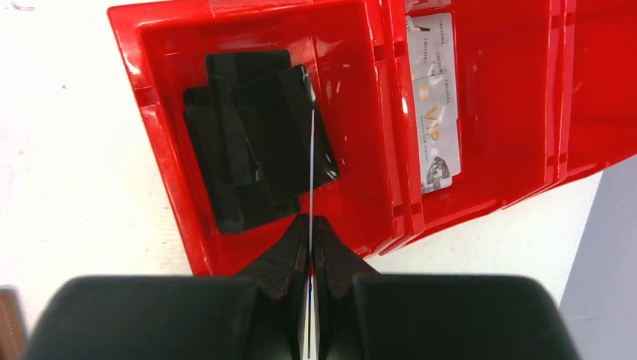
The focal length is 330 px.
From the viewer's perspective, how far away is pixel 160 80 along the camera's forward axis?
0.144 meters

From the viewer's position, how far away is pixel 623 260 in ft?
1.208

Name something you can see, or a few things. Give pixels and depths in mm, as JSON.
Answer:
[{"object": "silver card", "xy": [433, 105], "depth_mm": 256}, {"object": "red bin", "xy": [173, 194], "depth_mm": 147}, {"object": "thin credit card", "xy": [311, 165], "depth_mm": 226}]

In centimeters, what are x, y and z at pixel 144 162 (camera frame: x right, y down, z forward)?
(-11.3, -1.1, 21.3)

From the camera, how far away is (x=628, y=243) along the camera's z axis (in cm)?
36.5

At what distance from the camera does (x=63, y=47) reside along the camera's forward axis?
184 millimetres

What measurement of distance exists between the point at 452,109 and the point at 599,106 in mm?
144

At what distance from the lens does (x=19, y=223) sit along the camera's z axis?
0.650 ft

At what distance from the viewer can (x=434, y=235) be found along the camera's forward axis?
312 mm

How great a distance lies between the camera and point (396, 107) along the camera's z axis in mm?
172

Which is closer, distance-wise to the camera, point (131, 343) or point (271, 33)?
point (131, 343)

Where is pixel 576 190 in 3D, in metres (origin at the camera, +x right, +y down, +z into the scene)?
(0.298, 0.012, 0.368)

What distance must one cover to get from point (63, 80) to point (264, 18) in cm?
13.1

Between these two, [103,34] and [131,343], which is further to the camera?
[103,34]

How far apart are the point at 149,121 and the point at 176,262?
0.135 m

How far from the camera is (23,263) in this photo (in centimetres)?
20.4

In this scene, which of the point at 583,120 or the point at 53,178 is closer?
the point at 53,178

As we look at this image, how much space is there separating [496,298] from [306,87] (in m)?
0.196
